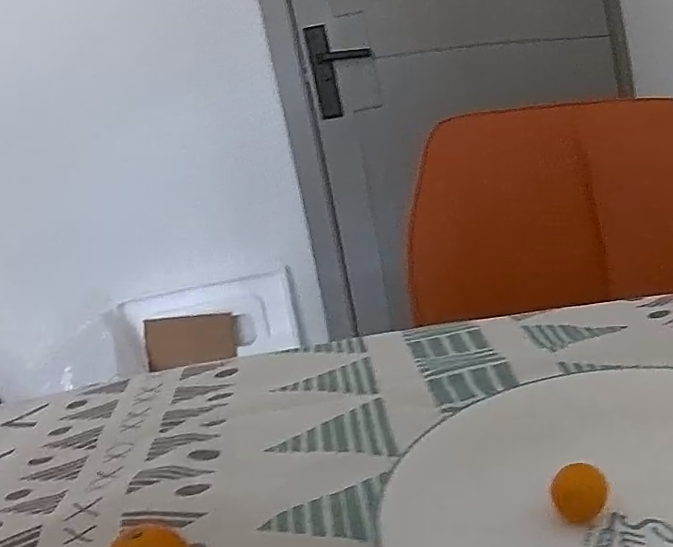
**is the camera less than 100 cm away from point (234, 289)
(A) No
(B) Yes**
A

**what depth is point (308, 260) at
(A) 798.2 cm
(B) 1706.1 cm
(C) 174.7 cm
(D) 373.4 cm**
C

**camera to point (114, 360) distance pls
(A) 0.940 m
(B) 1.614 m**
B

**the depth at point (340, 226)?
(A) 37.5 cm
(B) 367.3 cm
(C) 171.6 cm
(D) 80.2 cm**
C

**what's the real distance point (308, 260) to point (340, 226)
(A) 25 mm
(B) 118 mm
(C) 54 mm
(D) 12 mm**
B

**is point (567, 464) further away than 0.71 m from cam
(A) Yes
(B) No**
B

